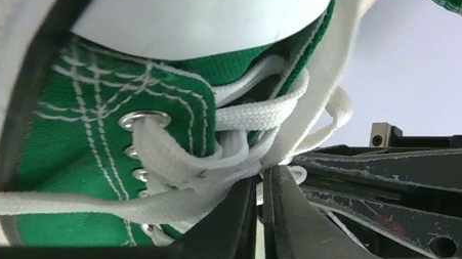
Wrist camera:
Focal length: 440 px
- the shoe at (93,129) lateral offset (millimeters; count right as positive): -32
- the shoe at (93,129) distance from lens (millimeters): 82
